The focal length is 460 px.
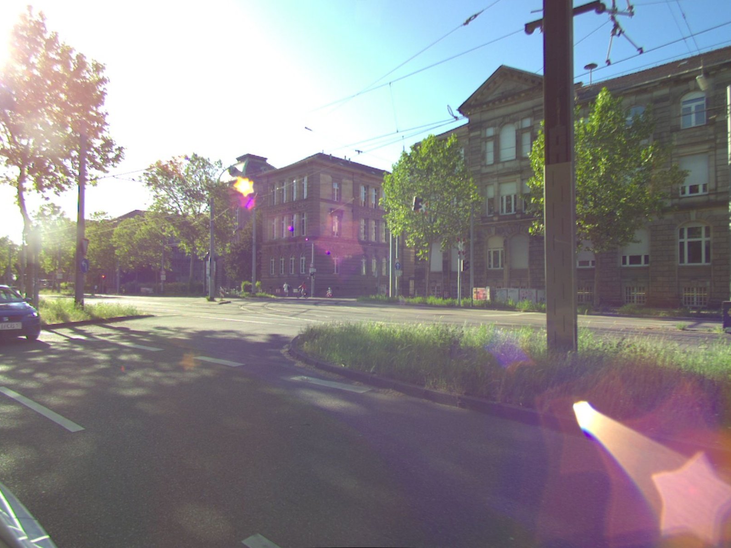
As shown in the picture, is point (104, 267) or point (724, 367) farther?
point (104, 267)

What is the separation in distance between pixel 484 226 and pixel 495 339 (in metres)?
32.7

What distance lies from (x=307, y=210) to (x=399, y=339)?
48.5m

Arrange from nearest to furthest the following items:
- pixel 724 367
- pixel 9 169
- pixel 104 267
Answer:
pixel 724 367 → pixel 9 169 → pixel 104 267

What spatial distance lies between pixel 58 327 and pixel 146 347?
22.1 ft

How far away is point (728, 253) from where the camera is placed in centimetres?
2878

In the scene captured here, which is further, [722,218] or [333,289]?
[333,289]

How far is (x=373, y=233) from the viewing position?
64849 millimetres

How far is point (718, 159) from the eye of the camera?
29.2 metres

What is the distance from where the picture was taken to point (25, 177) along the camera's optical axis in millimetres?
21200

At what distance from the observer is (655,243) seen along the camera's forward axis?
103 feet

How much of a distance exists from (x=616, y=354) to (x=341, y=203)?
5521 cm

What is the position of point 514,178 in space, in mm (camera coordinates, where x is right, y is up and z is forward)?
(12441, 7782, 38082)

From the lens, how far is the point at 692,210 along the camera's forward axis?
3005 cm

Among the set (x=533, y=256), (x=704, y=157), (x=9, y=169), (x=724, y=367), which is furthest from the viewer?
(x=533, y=256)

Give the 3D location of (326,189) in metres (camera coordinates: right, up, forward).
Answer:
(-4.93, 10.38, 57.66)

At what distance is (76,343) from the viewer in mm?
11559

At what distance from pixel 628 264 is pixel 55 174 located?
3552cm

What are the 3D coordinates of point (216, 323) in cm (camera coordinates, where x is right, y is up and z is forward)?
(-541, -172, 1654)

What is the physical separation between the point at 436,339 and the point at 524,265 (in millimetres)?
31516

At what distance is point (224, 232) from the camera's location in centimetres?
5408

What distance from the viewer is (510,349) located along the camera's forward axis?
7.87 meters

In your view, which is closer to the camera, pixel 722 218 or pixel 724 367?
pixel 724 367
